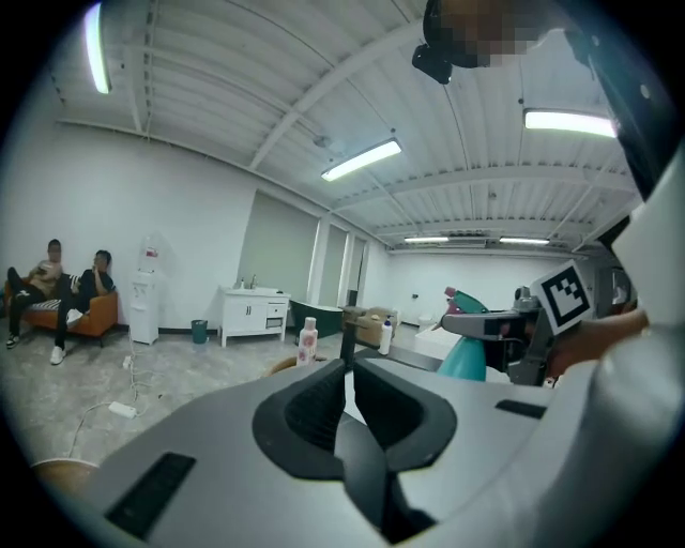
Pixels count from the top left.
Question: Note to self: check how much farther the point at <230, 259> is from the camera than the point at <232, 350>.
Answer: Roughly 0.45 m.

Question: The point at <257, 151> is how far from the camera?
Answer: Roughly 1.91 m.

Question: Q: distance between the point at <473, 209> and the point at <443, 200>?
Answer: Roughly 0.67 m.

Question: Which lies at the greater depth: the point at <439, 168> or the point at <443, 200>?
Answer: The point at <443, 200>.

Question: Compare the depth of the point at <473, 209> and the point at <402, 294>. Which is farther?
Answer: The point at <402, 294>.

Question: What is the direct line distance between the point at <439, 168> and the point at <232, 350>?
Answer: Roughly 3.77 m.

